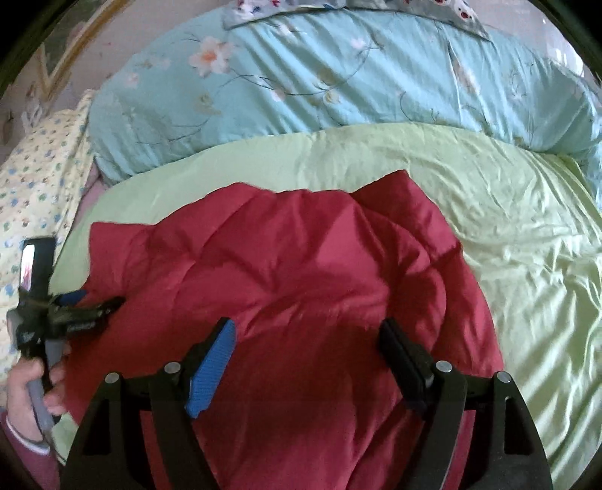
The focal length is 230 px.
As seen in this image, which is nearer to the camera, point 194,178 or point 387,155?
point 387,155

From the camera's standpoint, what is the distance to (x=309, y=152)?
16.71 inches

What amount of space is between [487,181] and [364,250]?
1.031 ft

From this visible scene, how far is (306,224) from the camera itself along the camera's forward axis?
164 millimetres

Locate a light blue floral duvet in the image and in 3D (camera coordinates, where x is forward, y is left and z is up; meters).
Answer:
[339,83], at (0.363, -0.069, 0.347)

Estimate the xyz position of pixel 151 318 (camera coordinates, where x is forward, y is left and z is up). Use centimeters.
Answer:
(13.7, 10.9, -4.2)

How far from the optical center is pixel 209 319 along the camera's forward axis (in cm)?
13.1

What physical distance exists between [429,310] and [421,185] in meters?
0.256

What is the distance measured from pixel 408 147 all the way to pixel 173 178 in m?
0.518

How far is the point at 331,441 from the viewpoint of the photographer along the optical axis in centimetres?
8.2

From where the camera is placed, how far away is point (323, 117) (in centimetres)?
42.5

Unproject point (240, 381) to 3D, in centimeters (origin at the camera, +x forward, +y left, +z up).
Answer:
(10.4, 3.2, -6.2)

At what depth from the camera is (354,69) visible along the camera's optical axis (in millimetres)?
337

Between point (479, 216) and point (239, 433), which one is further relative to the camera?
point (479, 216)

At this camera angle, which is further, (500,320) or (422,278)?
(500,320)

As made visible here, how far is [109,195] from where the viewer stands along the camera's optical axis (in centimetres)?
55.5

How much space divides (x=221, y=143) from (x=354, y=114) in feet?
1.027

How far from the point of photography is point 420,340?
10.6 cm
